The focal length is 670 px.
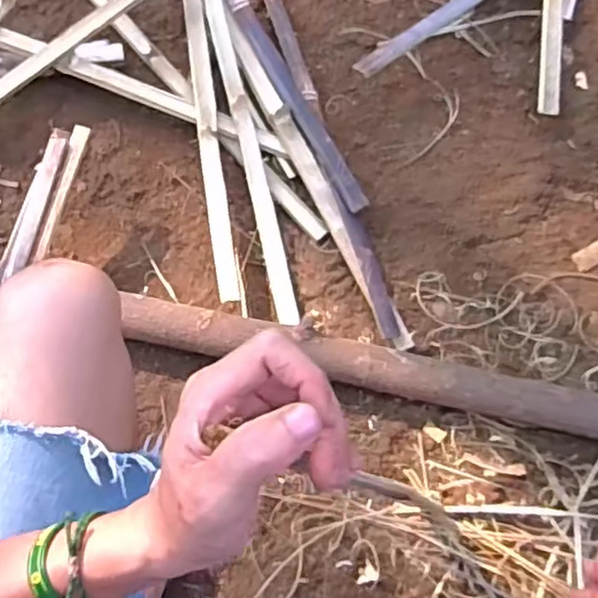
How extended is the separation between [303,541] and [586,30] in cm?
94.1

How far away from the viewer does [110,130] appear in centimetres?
100.0

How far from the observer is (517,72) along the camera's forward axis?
3.705ft

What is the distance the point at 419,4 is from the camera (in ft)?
3.778

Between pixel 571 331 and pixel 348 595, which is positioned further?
pixel 571 331

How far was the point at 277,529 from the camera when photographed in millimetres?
837

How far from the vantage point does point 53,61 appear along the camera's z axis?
96.4 centimetres

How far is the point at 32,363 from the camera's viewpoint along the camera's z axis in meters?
0.466

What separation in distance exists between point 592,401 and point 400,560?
323mm

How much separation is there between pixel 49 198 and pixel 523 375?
0.685 metres

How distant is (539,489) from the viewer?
91.0cm

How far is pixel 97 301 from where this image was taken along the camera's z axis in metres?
0.500

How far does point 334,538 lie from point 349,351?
9.19 inches

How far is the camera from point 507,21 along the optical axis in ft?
3.756

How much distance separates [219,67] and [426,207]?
0.379 meters

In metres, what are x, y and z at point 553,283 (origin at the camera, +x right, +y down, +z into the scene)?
(0.359, -0.022, 1.015)

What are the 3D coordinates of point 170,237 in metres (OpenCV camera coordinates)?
(-0.194, -0.089, 0.964)

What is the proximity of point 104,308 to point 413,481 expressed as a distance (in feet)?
1.748

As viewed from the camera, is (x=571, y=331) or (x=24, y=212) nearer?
(x=24, y=212)

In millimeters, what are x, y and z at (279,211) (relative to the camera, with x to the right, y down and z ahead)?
(-34, -129, 991)
